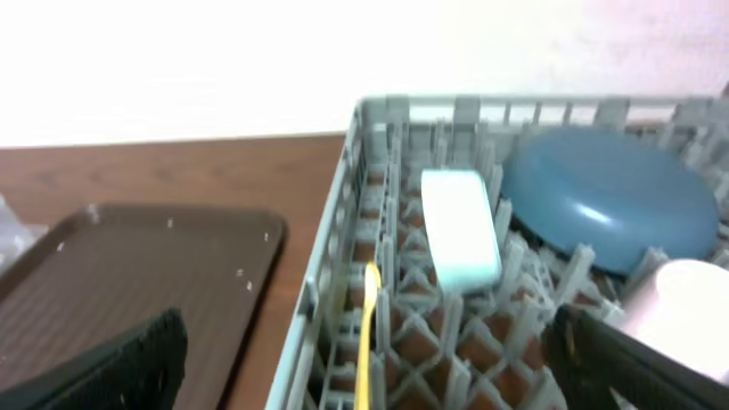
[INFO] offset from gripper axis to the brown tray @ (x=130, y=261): left by 273 mm, down by 170 mm
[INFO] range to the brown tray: 431 mm
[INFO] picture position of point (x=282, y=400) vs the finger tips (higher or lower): lower
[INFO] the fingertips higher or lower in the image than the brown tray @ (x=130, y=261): lower
